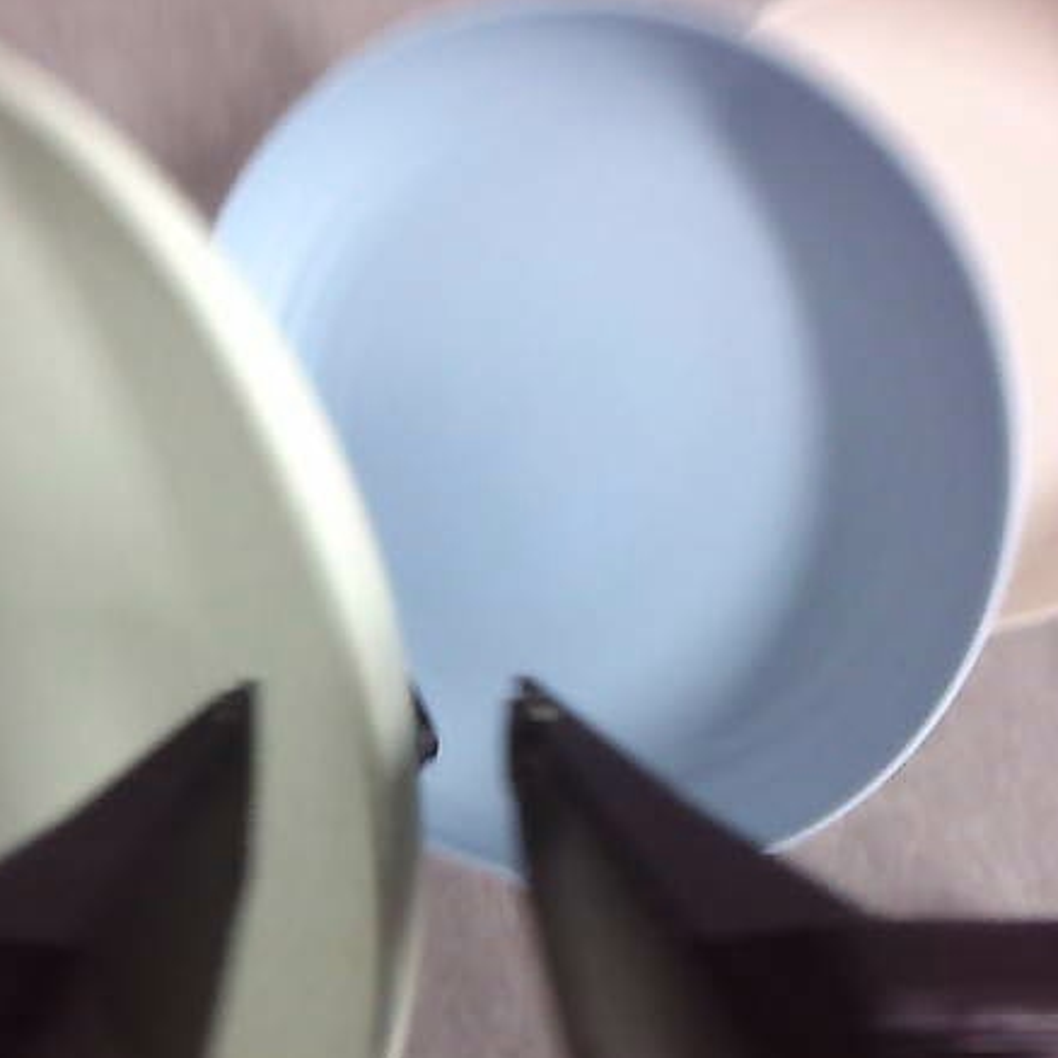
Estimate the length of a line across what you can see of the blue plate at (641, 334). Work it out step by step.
True span ≈ 15.0 cm
Edge pixels: (374, 512), (979, 297)
Span in the image = √((979 − 374)² + (512 − 297)²) = 642 px
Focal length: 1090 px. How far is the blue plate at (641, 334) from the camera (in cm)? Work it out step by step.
Distance from the camera = focal length × true span / span in the image = 1090 × 15.0 / 642 = 25.5 cm
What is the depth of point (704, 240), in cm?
23.9
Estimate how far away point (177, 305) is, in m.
0.138
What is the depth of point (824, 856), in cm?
36.9
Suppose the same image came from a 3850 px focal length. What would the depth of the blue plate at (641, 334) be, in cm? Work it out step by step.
Distance from the camera = focal length × true span / span in the image = 3850 × 15.0 / 642 = 90.0 cm
